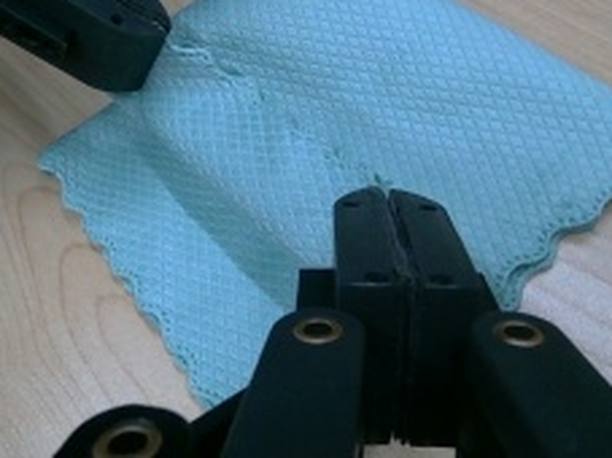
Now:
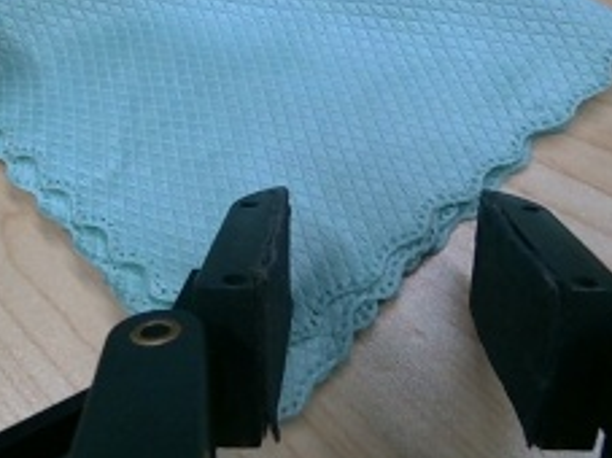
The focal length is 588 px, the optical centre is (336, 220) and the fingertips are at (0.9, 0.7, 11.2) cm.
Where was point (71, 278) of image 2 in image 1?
[149, 358]
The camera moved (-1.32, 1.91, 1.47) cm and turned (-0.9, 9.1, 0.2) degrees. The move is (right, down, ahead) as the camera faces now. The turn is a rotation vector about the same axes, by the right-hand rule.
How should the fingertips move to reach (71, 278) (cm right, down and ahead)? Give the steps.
In image 1: (149, 358)
Lens distortion: small
Without the rotation = (149, 358) rotated by (0.9, -9.1, -0.2) degrees = (41, 358)
Shift in y = 358 − 278 = 80 px
Pixels from centre = 358 − 220 = 138 px
Depth = (focal length × move down − pixels from centre × move ahead) ÷ shift = (588 × 1.91 − 138 × 1.47) ÷ 80 = (1123.08 − 202.86) ÷ 80 = 920.22 ÷ 80 = 11.5 cm
Right of the camera = (x − centre x) × depth ÷ focal length = (71 − 336) × 11.5 ÷ 588 = -5.2 cm
Down from the camera = (y − centre y) × depth ÷ focal length = (278 − 220) × 11.5 ÷ 588 = 1.1 cm
From the fingertips = (right, down, depth) − fingertips = (-5.2, 1.1, 11.5) − (0.9, 0.7, 11.2) = (-6.1, 0.4, 0.3) cm
If I closed now, would that point be between the fingertips? no
